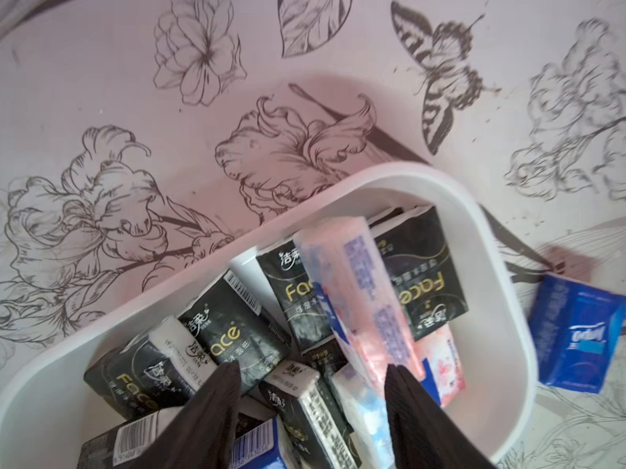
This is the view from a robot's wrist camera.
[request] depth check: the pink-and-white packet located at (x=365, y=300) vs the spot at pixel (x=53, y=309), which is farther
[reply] spot at pixel (x=53, y=309)
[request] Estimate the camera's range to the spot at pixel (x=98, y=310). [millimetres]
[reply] 169
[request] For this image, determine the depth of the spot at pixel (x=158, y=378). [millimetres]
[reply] 139
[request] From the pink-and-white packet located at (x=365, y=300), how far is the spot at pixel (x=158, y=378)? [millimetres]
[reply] 115
